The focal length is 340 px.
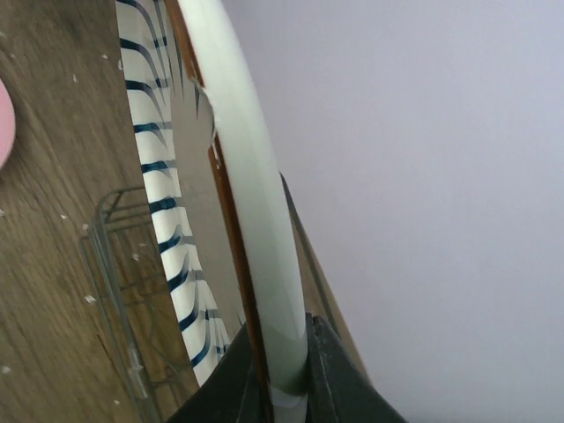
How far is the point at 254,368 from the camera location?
6.4 centimetres

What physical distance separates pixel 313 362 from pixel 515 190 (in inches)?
19.27

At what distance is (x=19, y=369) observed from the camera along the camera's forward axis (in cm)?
29.8

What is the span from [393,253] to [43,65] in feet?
1.802

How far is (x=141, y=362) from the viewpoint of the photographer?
374 millimetres

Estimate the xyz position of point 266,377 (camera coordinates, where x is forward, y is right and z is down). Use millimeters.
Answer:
(66, -3, 32)

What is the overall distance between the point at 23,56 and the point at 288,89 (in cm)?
37.2

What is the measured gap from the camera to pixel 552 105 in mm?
400

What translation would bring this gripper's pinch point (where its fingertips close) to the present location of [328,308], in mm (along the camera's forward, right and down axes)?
(552, 89, 149)

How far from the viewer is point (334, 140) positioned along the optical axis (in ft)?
1.886

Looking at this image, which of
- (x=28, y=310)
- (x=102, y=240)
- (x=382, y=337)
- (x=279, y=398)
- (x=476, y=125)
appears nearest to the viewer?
(x=279, y=398)

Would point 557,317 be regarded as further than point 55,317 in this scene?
Yes

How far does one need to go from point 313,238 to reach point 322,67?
30.4 centimetres

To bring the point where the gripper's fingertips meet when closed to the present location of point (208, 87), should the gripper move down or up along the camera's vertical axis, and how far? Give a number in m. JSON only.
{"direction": "up", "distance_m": 0.054}

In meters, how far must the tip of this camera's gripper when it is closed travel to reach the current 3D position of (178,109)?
0.117

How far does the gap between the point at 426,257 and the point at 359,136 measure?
0.222 m

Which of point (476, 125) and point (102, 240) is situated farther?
point (476, 125)

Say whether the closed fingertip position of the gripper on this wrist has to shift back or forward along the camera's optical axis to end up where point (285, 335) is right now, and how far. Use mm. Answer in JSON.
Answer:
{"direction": "back", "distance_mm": 30}

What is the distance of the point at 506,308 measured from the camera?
49.9 cm

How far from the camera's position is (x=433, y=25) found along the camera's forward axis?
1.456 feet

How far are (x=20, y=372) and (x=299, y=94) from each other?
0.515 meters

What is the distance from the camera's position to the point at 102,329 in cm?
35.5

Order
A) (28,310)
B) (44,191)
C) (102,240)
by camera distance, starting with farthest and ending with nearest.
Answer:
(102,240) → (44,191) → (28,310)

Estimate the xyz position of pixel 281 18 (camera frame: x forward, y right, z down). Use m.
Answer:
(0.561, 0.002, -0.318)

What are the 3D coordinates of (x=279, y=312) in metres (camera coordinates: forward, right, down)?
(0.063, 0.000, 0.019)

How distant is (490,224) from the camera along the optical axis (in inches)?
18.76

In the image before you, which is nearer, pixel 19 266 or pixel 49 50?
pixel 19 266
